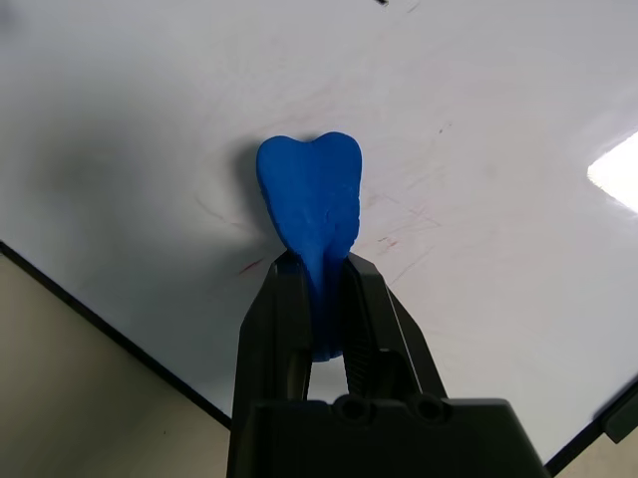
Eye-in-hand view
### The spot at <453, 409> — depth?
6.5 cm, roughly.

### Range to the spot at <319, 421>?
Maybe 6.3 cm.

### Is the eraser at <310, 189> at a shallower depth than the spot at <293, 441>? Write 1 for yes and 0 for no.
0

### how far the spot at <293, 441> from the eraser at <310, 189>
Estimated: 8.6 cm.

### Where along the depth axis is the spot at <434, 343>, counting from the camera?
17.6 cm or so.

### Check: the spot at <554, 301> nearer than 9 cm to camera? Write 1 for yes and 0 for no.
0

